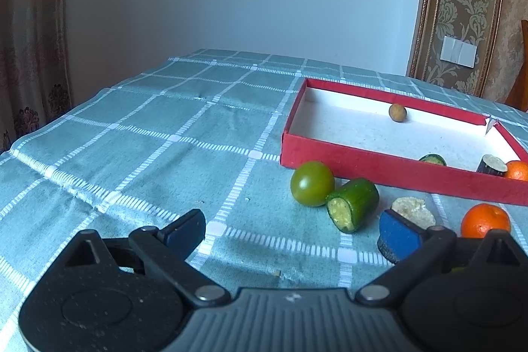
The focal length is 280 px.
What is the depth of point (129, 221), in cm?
16.9
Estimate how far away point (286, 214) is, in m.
0.202
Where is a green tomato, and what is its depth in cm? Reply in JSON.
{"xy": [312, 181], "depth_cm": 19.7}
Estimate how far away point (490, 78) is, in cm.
98.0
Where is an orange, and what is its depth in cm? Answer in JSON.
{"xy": [484, 217], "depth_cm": 17.0}
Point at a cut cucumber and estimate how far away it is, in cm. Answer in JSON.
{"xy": [350, 205], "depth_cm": 17.5}
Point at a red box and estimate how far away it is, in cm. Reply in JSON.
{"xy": [435, 122], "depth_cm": 38.7}
